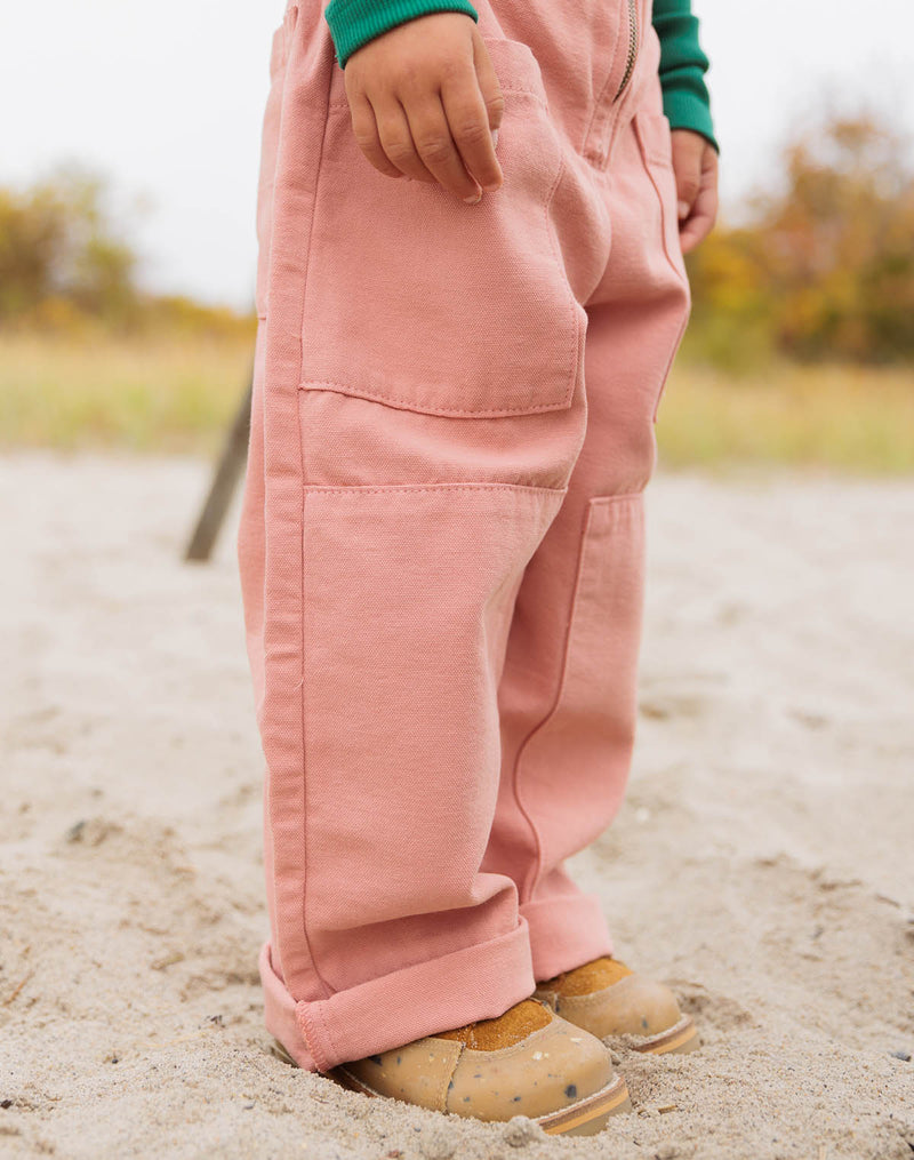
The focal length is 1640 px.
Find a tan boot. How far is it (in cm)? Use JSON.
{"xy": [503, 1073], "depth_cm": 69.6}
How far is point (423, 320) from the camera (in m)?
0.685
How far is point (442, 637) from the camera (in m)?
0.679
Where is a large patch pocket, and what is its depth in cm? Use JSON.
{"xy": [446, 272], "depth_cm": 68.3}
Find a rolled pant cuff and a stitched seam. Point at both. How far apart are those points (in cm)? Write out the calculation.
Rolled pant cuff: pixel (400, 1002), depth: about 70.7 cm
Stitched seam: pixel (303, 565), depth: about 67.9 cm
Difference across the image: about 19.3 cm
Depth difference = 70.7 - 67.9 = 2.8 cm
Distance = sqrt(difference across the image^2 + depth difference^2) = sqrt(19.3^2 + 2.8^2) = 19.5 cm
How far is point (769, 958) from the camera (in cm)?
89.1
